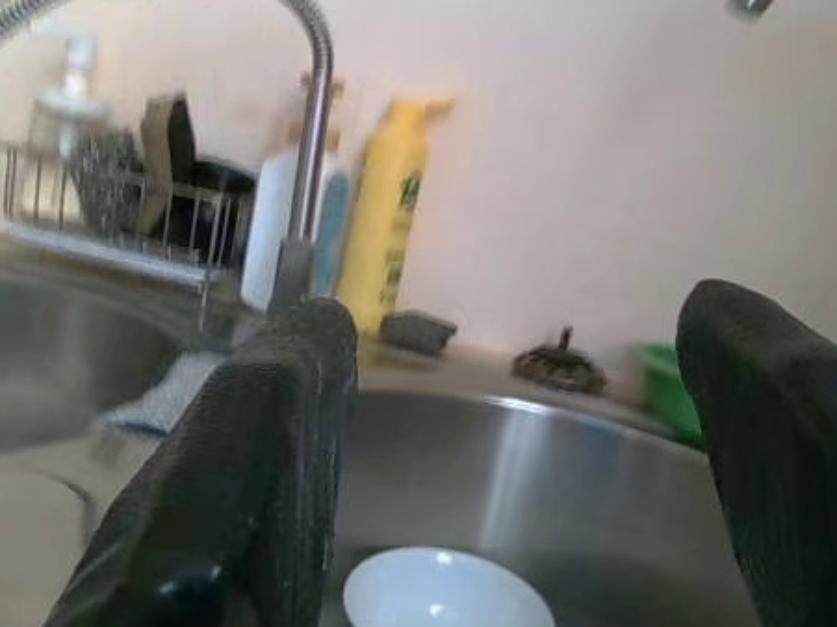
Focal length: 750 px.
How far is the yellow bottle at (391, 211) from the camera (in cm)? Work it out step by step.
Real span ≈ 4.5 cm
Edges: (357, 201), (410, 217)
Apparent span = √((410 − 357)² + (217 − 201)²) = 55 px
Depth = focal length × real span / apparent span = 750 × 4.5 / 55 = 61.4 cm
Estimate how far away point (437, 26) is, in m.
0.633
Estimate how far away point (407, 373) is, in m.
0.554
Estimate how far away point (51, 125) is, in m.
0.633
